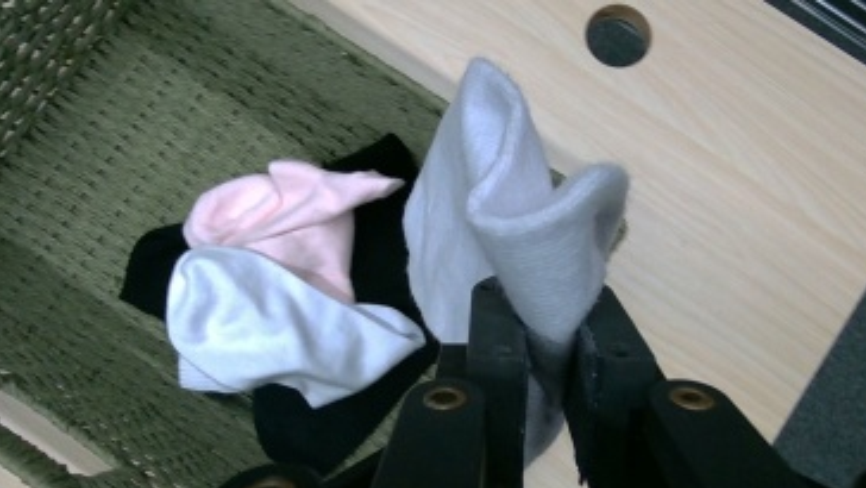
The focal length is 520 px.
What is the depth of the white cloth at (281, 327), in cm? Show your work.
Physical span ≈ 14.9 cm
Edges: (168, 312), (420, 346)
Apparent span = √((420 - 168)² + (346 - 312)²) = 254 px
Depth = focal length · physical span / apparent span = 520 · 14.9 / 254 = 30.5 cm
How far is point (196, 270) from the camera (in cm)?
29.4
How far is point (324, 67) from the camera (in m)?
0.304
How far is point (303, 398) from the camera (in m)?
0.342
